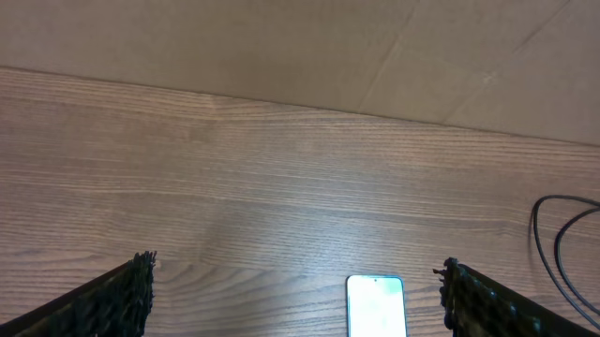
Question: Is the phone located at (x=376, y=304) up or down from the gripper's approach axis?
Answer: down

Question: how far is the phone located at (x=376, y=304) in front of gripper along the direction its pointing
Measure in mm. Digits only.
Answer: 204

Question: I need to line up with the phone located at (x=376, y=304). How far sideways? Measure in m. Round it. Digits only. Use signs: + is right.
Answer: 0.10

